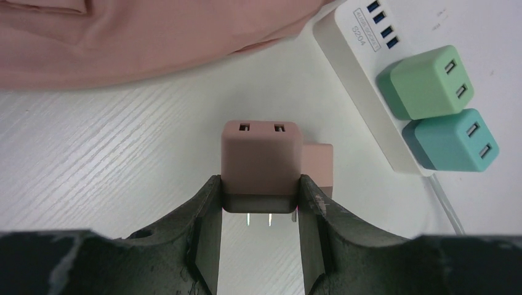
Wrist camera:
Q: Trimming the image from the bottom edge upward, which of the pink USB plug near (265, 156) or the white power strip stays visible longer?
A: The white power strip.
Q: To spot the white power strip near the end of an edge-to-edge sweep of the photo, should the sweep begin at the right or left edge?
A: Left.
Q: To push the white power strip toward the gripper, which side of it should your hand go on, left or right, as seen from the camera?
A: Right.
